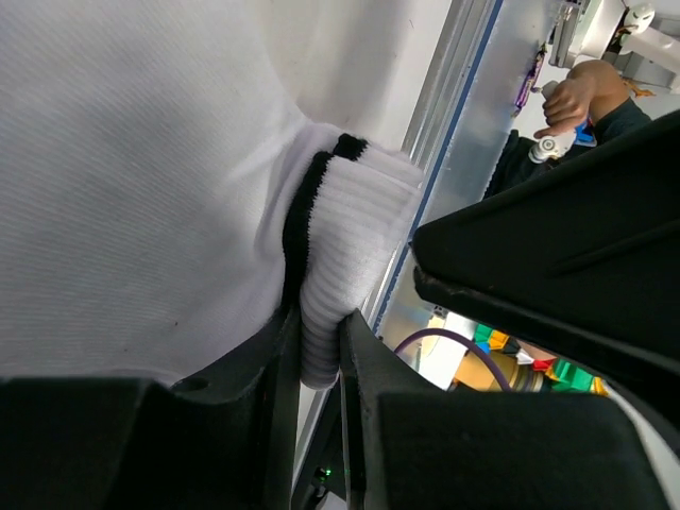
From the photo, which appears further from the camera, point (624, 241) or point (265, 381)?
point (624, 241)

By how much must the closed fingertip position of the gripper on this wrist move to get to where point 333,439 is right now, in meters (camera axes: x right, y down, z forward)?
(0.002, 0.124, 0.174)

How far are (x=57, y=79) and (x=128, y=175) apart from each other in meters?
0.02

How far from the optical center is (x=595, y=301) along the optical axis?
101 mm

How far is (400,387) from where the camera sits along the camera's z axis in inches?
2.94

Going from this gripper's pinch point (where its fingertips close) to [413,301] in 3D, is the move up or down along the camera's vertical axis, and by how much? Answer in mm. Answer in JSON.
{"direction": "down", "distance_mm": 33}

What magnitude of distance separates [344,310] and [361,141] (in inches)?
2.07

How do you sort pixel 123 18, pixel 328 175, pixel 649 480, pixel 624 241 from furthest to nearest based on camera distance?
pixel 328 175 > pixel 624 241 > pixel 123 18 > pixel 649 480

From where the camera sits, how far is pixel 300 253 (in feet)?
0.42

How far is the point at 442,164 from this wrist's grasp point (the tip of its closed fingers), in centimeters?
19.5

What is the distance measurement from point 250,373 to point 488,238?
7.0 cm

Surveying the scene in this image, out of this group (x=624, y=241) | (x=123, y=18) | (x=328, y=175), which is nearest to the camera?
(x=123, y=18)

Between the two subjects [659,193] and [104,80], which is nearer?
[104,80]

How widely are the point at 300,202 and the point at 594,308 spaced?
8.4 cm

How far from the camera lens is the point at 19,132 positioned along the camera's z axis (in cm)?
6.1

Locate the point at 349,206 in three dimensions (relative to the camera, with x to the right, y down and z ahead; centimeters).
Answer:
(0.3, -1.5, 12.3)

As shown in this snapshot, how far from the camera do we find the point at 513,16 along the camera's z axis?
0.33 metres

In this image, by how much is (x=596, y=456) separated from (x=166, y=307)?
99mm

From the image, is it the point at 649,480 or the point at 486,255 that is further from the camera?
the point at 486,255

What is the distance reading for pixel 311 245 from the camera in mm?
127

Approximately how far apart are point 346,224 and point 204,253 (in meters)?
0.04

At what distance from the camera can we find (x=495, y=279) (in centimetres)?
10.8

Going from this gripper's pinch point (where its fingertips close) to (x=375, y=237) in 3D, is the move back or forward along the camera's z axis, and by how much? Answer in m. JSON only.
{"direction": "back", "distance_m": 0.024}

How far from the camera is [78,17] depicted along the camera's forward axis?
6.1 centimetres

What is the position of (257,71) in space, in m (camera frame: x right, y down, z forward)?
(-0.020, -0.045, 0.100)

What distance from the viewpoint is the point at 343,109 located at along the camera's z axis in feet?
0.48

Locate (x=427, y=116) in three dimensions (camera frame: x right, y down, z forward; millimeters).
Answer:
(51, -81, 238)
